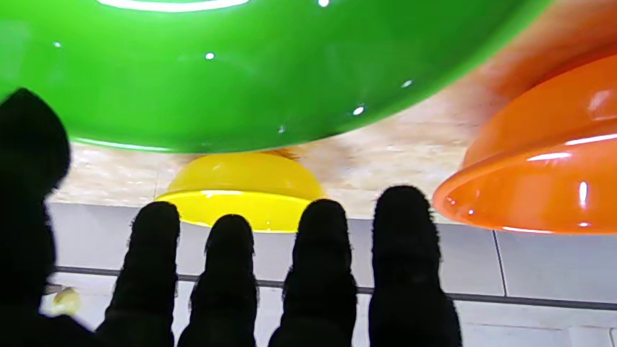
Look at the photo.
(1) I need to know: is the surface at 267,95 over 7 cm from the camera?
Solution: Yes.
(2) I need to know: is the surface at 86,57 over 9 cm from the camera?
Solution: Yes.
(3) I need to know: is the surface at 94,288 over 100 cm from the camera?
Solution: No.
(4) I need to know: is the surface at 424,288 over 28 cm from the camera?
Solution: No.
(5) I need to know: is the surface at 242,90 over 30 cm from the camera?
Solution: No.
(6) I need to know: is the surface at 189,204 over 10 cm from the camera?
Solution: Yes.
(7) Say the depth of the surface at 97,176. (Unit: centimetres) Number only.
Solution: 39.1
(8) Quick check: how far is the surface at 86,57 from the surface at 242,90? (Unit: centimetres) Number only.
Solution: 6.1
